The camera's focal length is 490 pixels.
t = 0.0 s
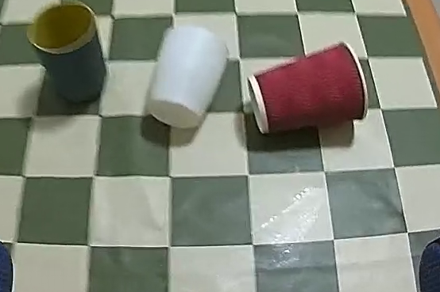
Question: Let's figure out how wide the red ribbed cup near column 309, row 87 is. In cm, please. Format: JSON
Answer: {"value_cm": 7.5}

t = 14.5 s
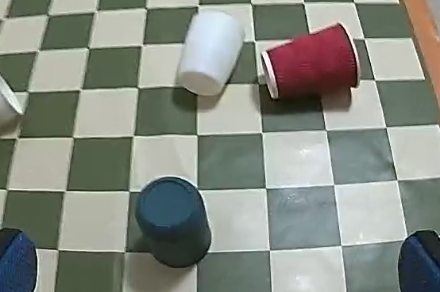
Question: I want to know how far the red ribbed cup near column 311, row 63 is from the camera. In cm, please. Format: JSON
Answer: {"value_cm": 61.4}

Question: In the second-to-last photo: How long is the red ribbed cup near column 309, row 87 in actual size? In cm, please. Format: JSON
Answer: {"value_cm": 11.7}

